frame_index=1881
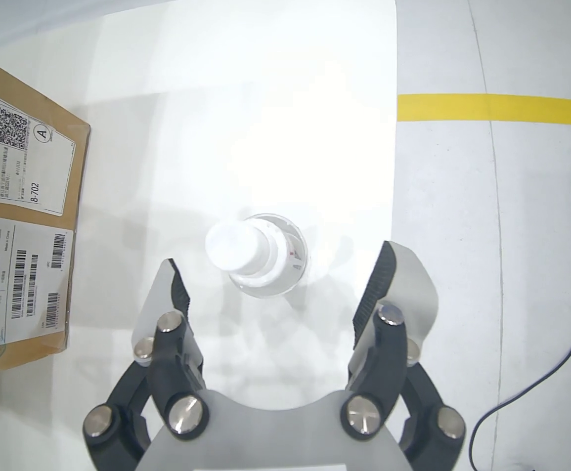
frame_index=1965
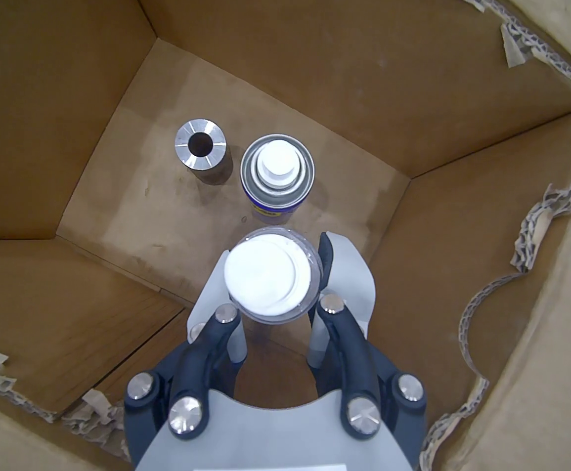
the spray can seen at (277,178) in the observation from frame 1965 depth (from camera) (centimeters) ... 12.6
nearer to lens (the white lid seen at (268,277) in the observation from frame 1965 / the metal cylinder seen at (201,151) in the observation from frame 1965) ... white lid
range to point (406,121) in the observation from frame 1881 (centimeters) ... 80.7
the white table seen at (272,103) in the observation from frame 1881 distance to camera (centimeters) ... 22.0
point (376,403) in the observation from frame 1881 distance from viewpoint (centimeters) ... 6.1
